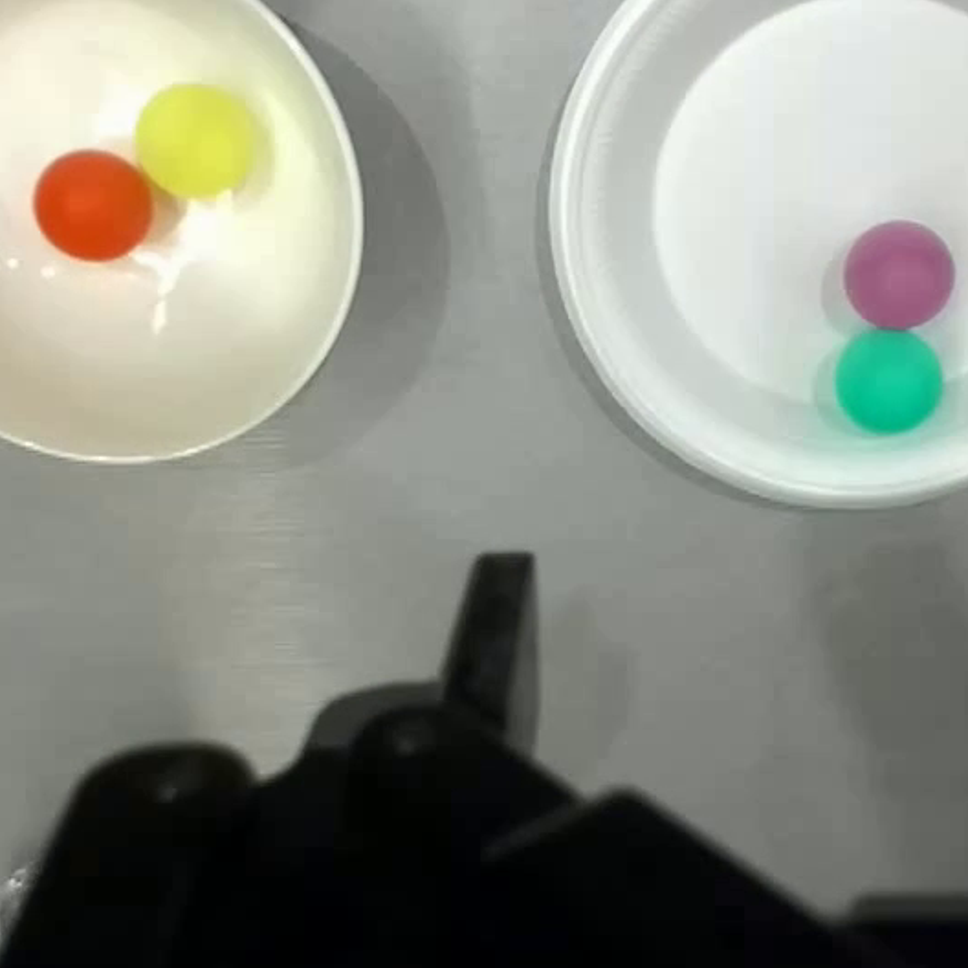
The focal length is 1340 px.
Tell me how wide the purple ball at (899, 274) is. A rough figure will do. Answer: 39 mm
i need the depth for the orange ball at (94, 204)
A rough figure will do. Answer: 472 mm
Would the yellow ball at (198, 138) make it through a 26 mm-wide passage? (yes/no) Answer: no
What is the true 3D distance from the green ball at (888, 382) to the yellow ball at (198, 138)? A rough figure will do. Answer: 257 mm
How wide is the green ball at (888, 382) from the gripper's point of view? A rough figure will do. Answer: 41 mm
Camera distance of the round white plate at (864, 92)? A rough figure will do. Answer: 488 mm
